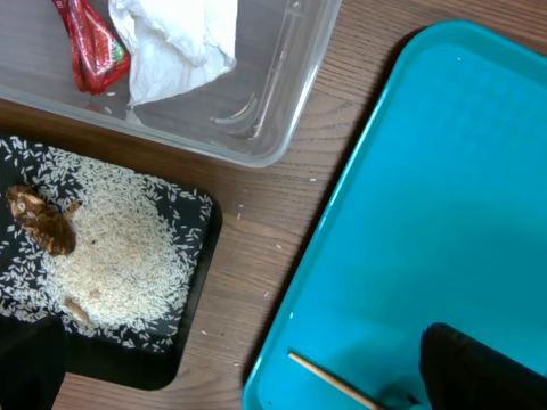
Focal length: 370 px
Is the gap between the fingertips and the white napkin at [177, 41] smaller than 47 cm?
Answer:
Yes
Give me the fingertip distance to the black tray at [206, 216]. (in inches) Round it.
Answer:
9 in
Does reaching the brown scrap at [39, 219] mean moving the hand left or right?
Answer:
Left
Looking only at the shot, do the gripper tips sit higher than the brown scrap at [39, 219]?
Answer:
No
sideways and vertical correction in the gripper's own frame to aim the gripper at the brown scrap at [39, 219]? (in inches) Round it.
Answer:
Left 7 in, down 3 in
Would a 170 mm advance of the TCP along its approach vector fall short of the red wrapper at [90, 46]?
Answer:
Yes
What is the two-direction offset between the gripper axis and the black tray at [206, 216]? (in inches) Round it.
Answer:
Left 1 in, down 3 in
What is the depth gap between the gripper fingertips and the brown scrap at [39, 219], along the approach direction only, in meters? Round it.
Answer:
0.20 m
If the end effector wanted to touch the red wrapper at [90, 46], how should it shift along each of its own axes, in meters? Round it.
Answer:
Left 0.11 m, up 0.06 m, forward 0.23 m
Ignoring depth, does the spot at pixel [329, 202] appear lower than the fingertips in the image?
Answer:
No
